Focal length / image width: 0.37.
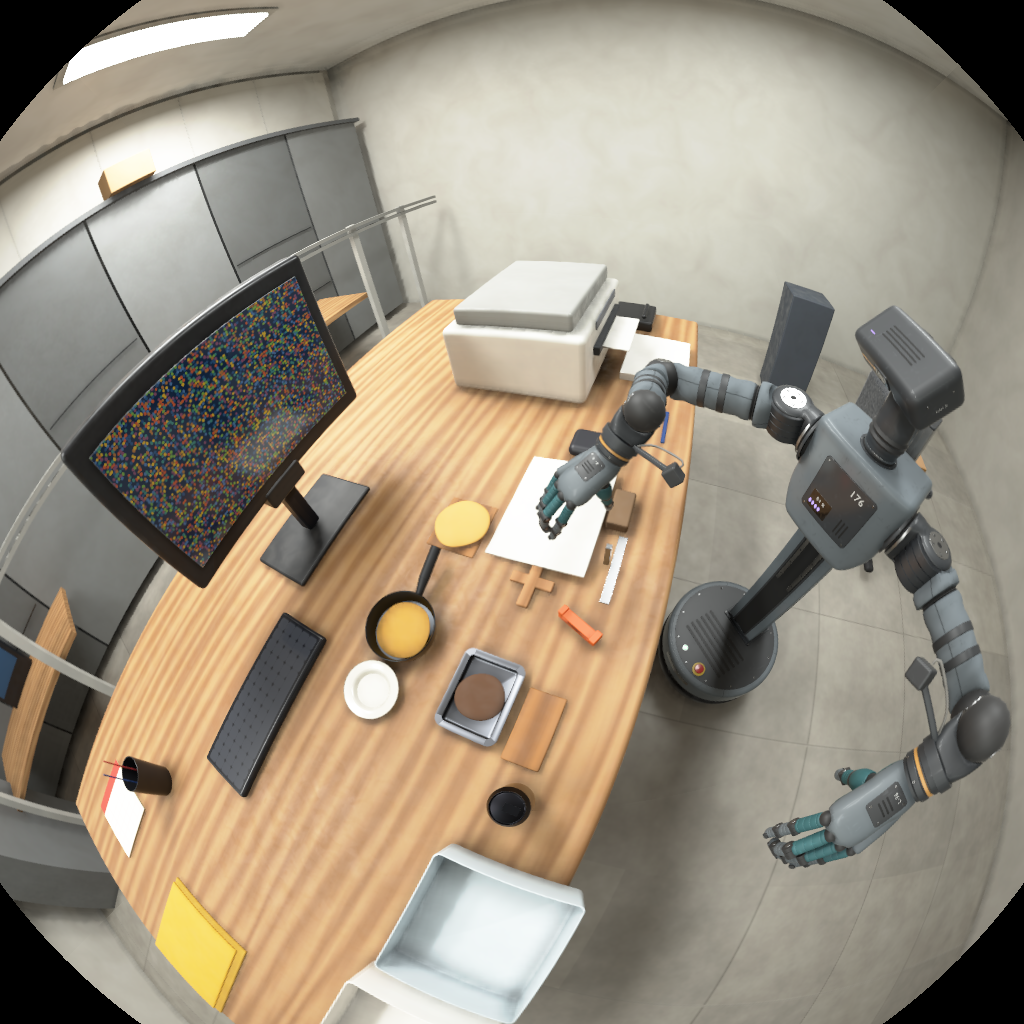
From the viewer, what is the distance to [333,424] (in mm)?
1196

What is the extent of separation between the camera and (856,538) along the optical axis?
1.491 ft

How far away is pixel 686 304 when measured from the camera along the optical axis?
2.794 metres

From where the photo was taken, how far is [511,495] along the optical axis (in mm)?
902

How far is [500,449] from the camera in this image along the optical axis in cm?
100.3

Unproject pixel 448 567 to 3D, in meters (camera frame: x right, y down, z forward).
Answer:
(-0.136, 0.119, 0.803)

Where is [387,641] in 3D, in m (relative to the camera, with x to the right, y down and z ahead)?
(-0.248, 0.258, 0.702)

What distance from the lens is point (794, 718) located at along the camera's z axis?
106.8cm

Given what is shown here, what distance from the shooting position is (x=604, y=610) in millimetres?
702

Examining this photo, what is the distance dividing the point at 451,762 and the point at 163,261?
3086 millimetres

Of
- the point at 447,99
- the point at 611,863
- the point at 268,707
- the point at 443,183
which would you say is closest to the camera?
the point at 268,707

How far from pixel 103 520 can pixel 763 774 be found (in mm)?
3757

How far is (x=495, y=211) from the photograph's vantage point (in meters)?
2.721

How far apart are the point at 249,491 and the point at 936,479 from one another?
3.845m

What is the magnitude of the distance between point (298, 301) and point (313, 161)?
311.7 centimetres

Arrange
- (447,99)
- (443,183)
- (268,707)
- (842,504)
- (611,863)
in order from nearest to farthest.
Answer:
(842,504), (268,707), (611,863), (447,99), (443,183)

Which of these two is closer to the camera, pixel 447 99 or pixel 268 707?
pixel 268 707

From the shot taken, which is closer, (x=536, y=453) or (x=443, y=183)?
(x=536, y=453)

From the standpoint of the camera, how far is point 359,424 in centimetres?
116.8

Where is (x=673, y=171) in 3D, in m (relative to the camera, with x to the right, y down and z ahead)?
(1.236, -2.606, 1.899)

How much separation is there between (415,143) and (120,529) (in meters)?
3.994

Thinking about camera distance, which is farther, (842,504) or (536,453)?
(536,453)

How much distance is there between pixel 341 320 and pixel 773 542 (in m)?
3.802
